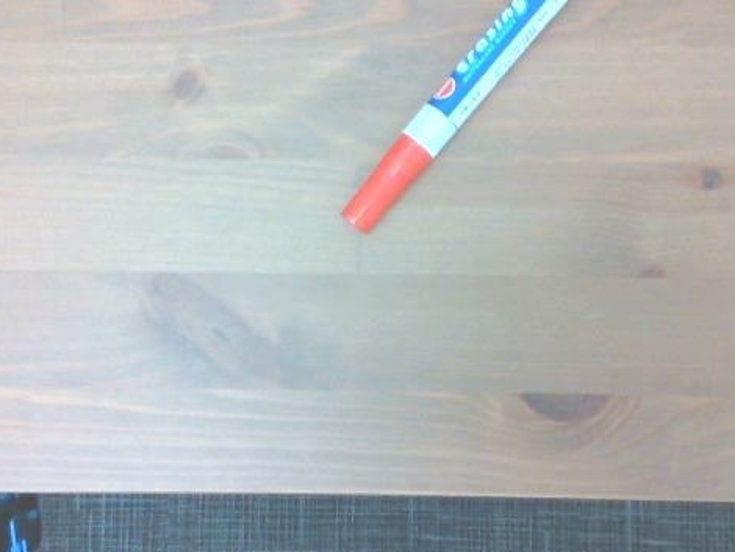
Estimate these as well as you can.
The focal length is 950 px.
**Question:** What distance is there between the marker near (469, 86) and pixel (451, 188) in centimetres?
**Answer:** 4.0

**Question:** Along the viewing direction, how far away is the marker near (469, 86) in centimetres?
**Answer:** 35.4

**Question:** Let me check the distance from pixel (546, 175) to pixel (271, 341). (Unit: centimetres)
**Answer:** 12.5

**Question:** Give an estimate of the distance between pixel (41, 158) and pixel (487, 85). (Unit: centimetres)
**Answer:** 17.5

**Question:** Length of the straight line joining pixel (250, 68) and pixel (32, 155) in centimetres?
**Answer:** 9.2

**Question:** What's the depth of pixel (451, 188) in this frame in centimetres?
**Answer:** 37.0

